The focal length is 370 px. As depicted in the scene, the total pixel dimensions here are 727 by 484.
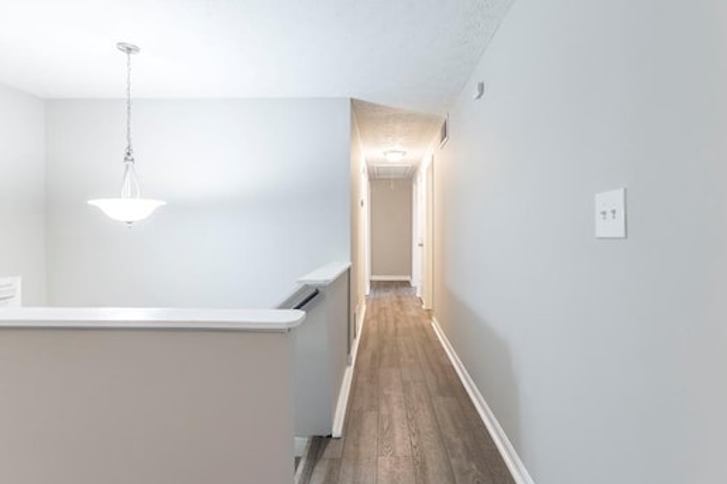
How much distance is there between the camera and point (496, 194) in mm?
2092

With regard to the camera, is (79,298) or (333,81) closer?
(333,81)

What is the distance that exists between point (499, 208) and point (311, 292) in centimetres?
114

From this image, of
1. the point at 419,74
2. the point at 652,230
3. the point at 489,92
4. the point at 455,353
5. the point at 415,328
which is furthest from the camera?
the point at 415,328

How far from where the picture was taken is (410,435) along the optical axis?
7.07 feet

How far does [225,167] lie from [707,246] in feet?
11.0

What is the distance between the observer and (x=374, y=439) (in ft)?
6.96

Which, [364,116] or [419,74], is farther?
[364,116]

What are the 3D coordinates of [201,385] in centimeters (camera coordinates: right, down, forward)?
(-52, 46, 122)

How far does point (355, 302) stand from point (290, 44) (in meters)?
2.38

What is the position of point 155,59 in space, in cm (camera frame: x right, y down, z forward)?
(-144, -127, 257)

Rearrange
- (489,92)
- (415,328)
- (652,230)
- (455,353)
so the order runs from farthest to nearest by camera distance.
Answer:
(415,328) → (455,353) → (489,92) → (652,230)

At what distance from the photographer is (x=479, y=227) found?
246 centimetres

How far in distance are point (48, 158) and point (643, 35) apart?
439 cm

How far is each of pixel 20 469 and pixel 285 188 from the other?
2.47m

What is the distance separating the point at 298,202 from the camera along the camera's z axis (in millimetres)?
3356

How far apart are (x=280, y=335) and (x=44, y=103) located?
12.4 feet

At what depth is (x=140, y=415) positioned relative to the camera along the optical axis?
123 centimetres

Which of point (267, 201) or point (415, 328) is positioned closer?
point (267, 201)

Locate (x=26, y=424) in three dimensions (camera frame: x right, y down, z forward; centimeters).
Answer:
(-111, 60, 125)

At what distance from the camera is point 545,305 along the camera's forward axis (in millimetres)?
1478

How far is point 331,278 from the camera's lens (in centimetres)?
210

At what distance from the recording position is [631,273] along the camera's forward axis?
969mm
